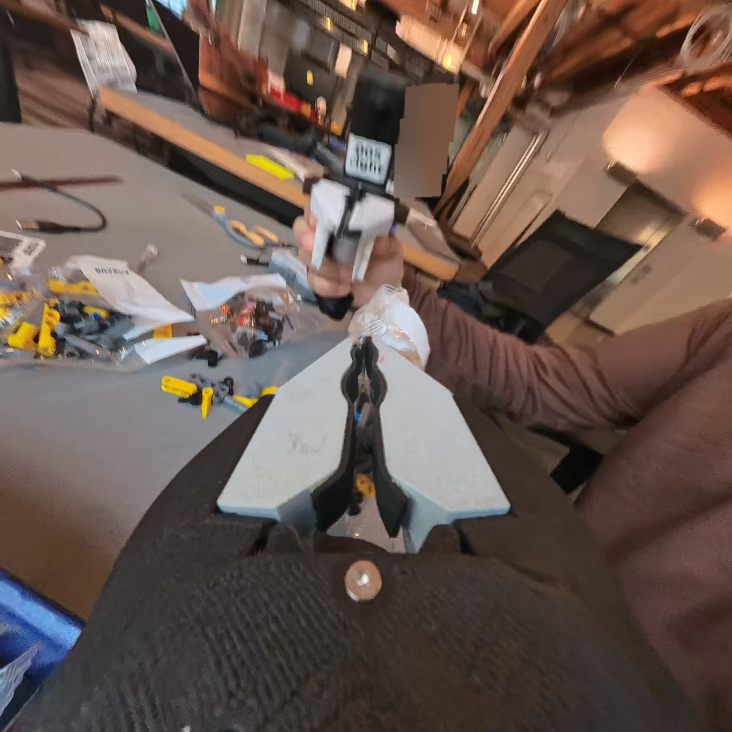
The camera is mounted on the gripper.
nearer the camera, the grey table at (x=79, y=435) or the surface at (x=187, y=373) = the grey table at (x=79, y=435)
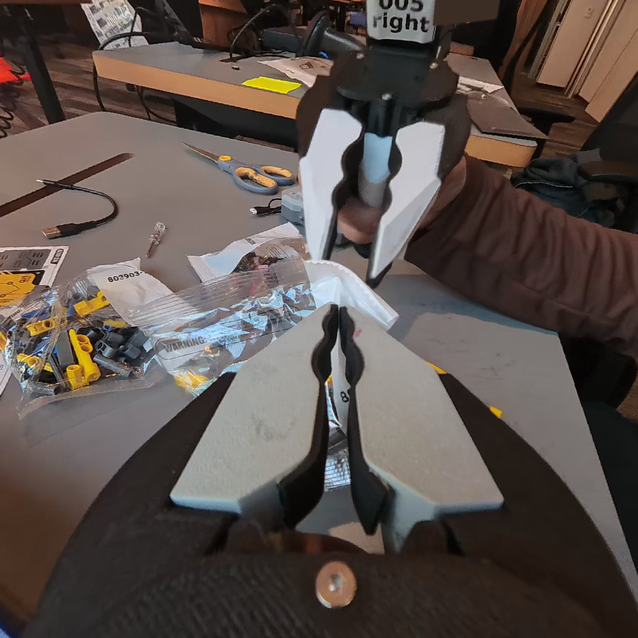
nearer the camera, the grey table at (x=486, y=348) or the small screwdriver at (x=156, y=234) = the grey table
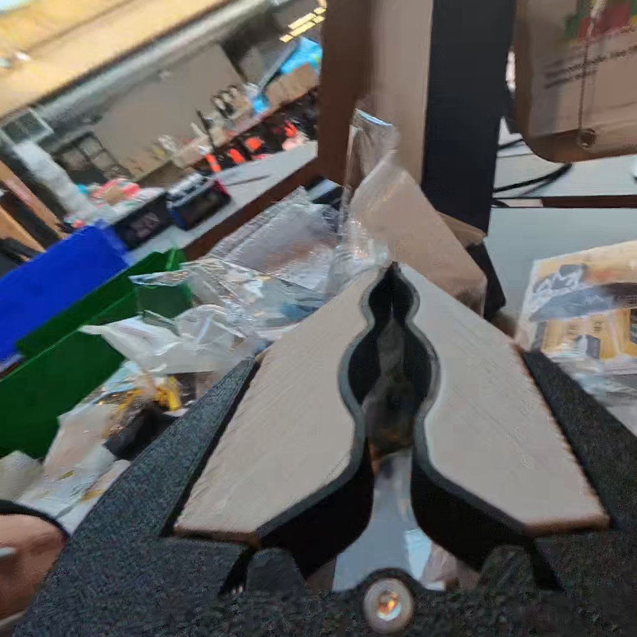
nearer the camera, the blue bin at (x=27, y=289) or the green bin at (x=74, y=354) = the green bin
